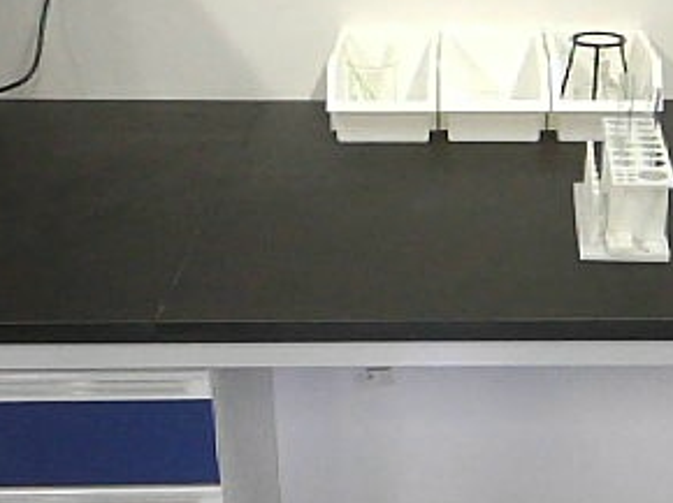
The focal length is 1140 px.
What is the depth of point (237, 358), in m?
1.178
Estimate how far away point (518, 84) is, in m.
1.758
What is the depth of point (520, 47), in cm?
174.0
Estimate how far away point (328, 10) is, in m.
1.736
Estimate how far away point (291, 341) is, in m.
1.166
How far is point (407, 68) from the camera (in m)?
1.754
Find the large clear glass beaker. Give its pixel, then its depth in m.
(370, 79), 1.724 m
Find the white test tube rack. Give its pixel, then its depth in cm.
(623, 202), 126.2 cm
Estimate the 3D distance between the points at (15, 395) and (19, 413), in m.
0.021
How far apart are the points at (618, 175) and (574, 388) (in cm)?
41.9
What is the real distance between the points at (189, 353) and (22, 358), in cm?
17.6
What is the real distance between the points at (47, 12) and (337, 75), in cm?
47.2
